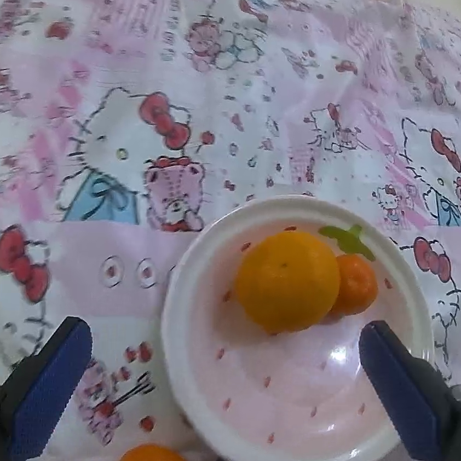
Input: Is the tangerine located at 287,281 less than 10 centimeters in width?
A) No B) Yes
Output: B) Yes
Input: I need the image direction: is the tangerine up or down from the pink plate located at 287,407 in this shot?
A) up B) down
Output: A) up
